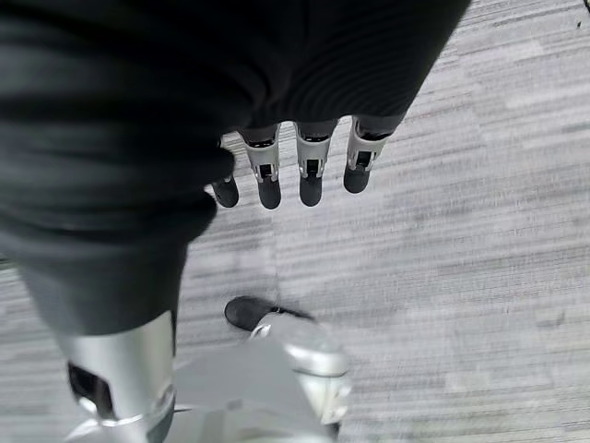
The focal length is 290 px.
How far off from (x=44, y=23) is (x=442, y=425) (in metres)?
0.70

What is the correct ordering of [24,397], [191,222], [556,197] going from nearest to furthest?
[191,222] < [556,197] < [24,397]

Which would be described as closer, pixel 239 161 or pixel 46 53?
pixel 46 53

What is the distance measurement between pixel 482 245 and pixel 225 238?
51.6cm

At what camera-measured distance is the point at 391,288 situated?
0.57m

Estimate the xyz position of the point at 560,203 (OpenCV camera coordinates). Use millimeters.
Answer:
(507, -60, 525)

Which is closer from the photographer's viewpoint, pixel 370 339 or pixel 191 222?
pixel 191 222

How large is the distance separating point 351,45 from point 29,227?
0.07 metres

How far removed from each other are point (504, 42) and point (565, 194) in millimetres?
320

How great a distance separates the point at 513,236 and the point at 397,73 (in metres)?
0.61

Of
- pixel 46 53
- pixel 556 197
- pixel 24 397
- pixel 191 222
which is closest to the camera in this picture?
pixel 46 53

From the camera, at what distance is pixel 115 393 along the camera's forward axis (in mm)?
72

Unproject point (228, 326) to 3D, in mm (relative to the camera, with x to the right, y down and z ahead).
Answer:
(-115, 196, 638)

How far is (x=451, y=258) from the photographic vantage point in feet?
1.82

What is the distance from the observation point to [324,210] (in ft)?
2.03

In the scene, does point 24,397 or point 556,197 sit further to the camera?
point 24,397

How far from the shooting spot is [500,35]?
0.58 metres

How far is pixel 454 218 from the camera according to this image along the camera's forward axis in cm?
56.2

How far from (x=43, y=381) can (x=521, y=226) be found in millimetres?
1123

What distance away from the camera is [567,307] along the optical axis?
0.51m

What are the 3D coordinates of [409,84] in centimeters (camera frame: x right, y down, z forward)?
(3.5, -4.1, 7.9)

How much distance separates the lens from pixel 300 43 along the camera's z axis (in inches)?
2.28

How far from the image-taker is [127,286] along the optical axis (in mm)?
61
